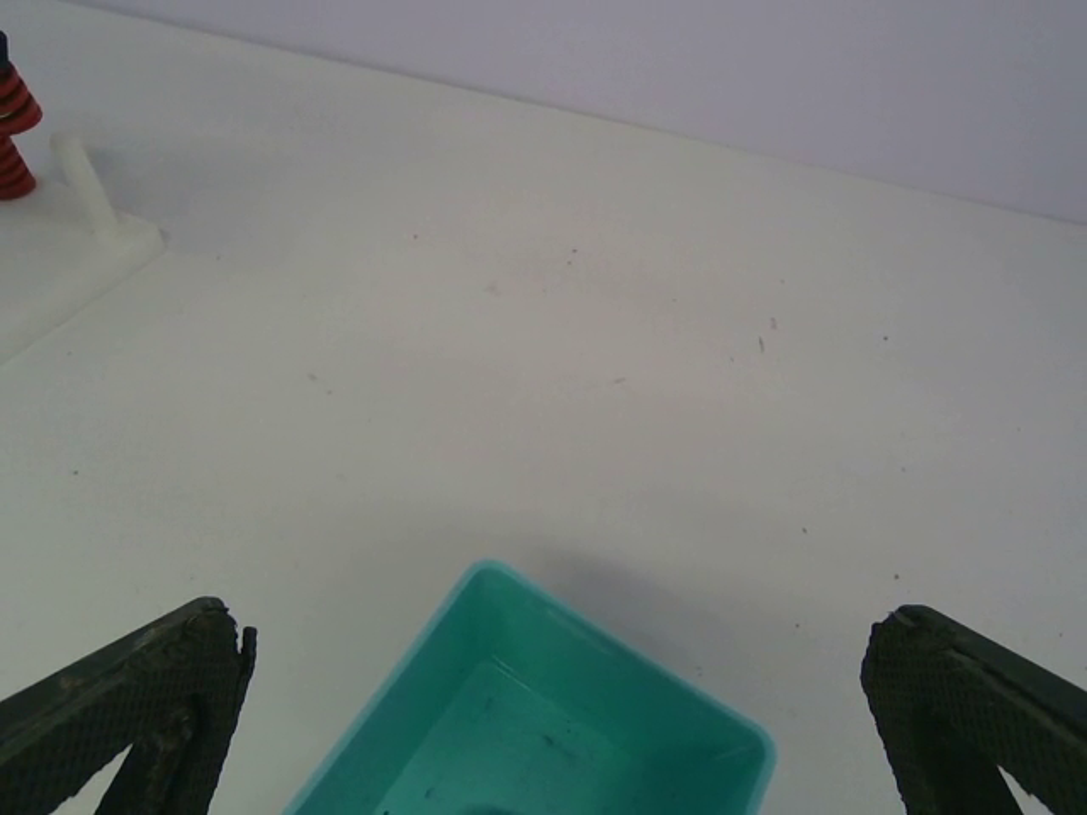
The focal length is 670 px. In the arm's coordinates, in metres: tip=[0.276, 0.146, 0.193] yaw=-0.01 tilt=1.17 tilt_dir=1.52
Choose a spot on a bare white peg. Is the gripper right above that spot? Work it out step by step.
Bare white peg: at (77, 179)
Where the gripper would land: below the image
Error right in the image: about -0.269 m
Error up in the image: about 0.327 m
Image right, in the arm's axes = (cos(yaw), sin(yaw)) = (cos(-0.01), sin(-0.01)) = (1.000, -0.010)
Image up, in the arm's axes = (-sin(yaw), cos(yaw)) = (0.010, 1.000)
Move = error right * image right + error up * image up = -0.269 * (1.000, -0.010) + 0.327 * (0.010, 1.000) = (-0.266, 0.330) m
New position = tip + move = (0.276, 0.146) + (-0.266, 0.330) = (0.010, 0.476) m
Length of the move = sqrt((-0.266)^2 + 0.330^2) = 0.424 m
Lined up (within 0.02 m)? 0.424 >= 0.02, so no
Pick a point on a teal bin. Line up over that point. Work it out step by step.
Teal bin: at (527, 713)
Where the gripper would land: below the image
Error right in the image: about 0.007 m
Error up in the image: about 0.041 m
Image right, in the arm's axes = (cos(yaw), sin(yaw)) = (cos(-0.01), sin(-0.01)) = (1.000, -0.010)
Image up, in the arm's axes = (-sin(yaw), cos(yaw)) = (0.010, 1.000)
Move = error right * image right + error up * image up = 0.007 * (1.000, -0.010) + 0.041 * (0.010, 1.000) = (0.007, 0.041) m
New position = tip + move = (0.276, 0.146) + (0.007, 0.041) = (0.283, 0.187) m
Length of the move = sqrt(0.007^2 + 0.041^2) = 0.042 m
Lined up before the move (within 0.02 m)? 0.042 >= 0.02, so no
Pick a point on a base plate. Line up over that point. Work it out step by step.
Base plate: at (68, 255)
Where the gripper would land: below the image
Error right in the image: about -0.265 m
Error up in the image: about 0.283 m
Image right, in the arm's axes = (cos(yaw), sin(yaw)) = (cos(-0.01), sin(-0.01)) = (1.000, -0.010)
Image up, in the arm's axes = (-sin(yaw), cos(yaw)) = (0.010, 1.000)
Move = error right * image right + error up * image up = -0.265 * (1.000, -0.010) + 0.283 * (0.010, 1.000) = (-0.262, 0.286) m
New position = tip + move = (0.276, 0.146) + (-0.262, 0.286) = (0.014, 0.432) m
Length of the move = sqrt((-0.262)^2 + 0.286^2) = 0.388 m
Lined up before the move (within 0.02 m)? 0.388 >= 0.02, so no
